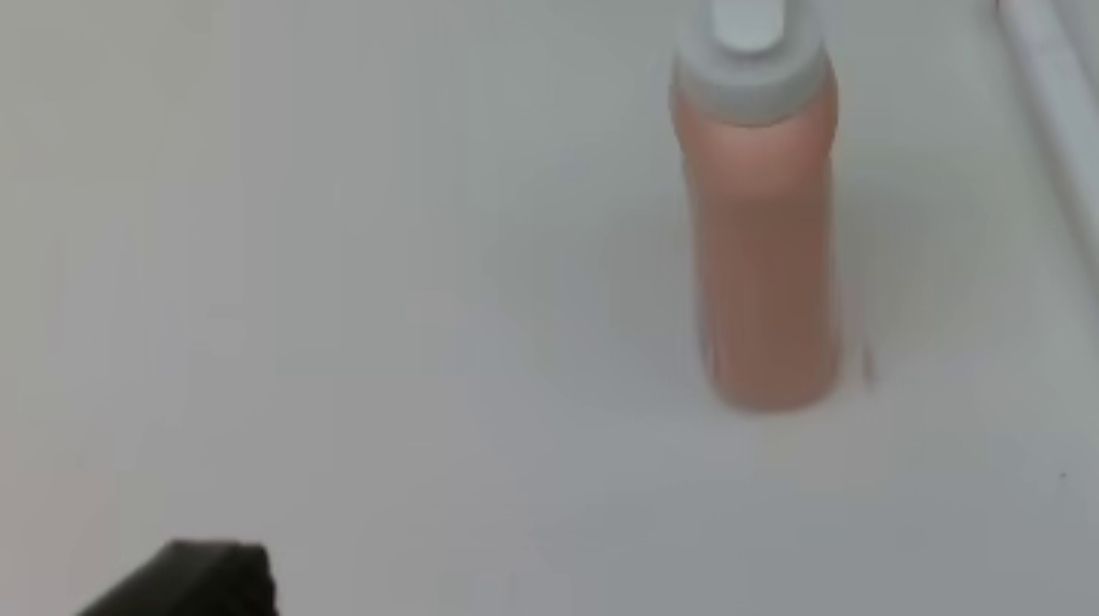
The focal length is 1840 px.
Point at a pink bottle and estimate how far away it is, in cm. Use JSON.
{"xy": [757, 204], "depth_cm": 36.7}
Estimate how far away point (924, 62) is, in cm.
49.6
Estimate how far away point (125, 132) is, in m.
0.482
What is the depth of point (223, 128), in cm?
48.3
